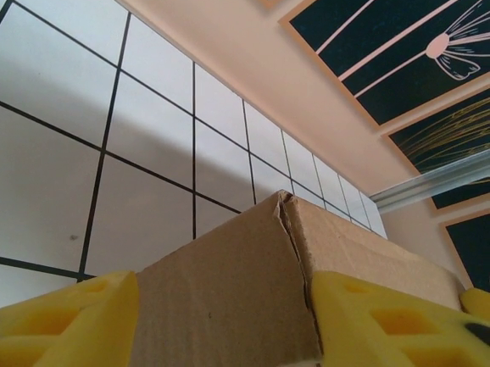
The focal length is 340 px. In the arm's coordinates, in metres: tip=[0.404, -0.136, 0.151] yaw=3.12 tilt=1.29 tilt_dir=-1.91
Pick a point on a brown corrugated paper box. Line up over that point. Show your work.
Brown corrugated paper box: pixel (225, 301)
Going straight down, the gripper lands at: (15, 354)
Error right in the picture ~ 0.018 m
Error up in the picture ~ 0.003 m
Picture right, in the arm's axes = (cos(yaw), sin(yaw)) = (cos(3.12), sin(3.12)) = (-1.000, 0.022)
Picture up, in the arm's axes = (-sin(yaw), cos(yaw)) = (-0.022, -1.000)
Move = error right * picture right + error up * picture up = 0.018 * (-1.000, 0.022) + 0.003 * (-0.022, -1.000) = (-0.018, -0.003) m
Goal = tip + move = (0.404, -0.136) + (-0.018, -0.003) = (0.386, -0.139) m
Distance to move = sqrt((-0.018)**2 + (-0.003)**2) = 0.018 m
Lined up before the move (within 0.02 m)? 0.018 < 0.02, so yes
